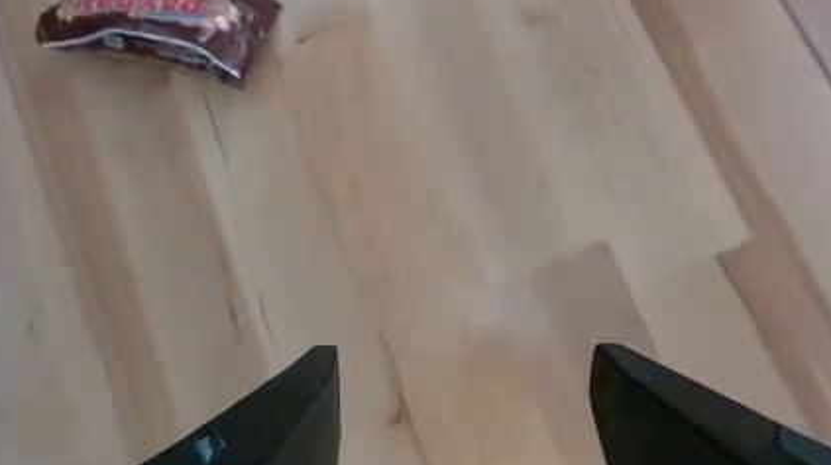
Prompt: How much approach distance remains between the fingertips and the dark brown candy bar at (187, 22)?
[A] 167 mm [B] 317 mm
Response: A

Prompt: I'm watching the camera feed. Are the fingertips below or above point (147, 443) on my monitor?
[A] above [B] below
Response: A

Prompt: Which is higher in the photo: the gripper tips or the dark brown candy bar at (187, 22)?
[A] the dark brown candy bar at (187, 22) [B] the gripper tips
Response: A

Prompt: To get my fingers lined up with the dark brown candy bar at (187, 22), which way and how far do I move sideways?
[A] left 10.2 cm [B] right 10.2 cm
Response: A

